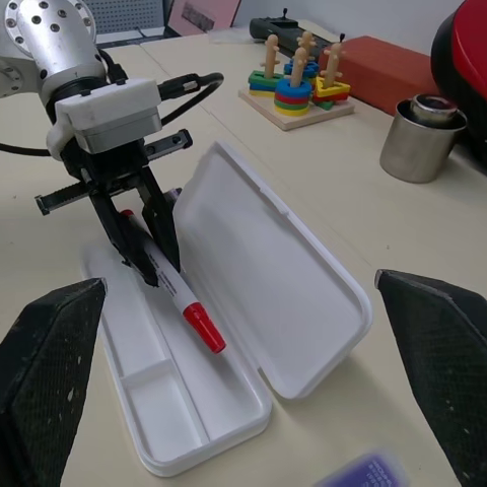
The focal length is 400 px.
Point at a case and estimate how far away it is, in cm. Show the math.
Pixel: (289, 311)
Edges: (116, 387), (308, 230)
Size in pixels = √((308 − 116)² + (387 − 230)²) = 248 px
True size ≈ 16.2 cm
Depth = focal length × true size ÷ size in pixels = 400 × 16.2 ÷ 248 = 26.1 cm
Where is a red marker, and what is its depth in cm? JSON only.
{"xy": [170, 279], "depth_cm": 27.7}
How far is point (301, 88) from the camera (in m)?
0.556
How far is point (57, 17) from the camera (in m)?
0.248
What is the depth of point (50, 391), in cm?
6.8
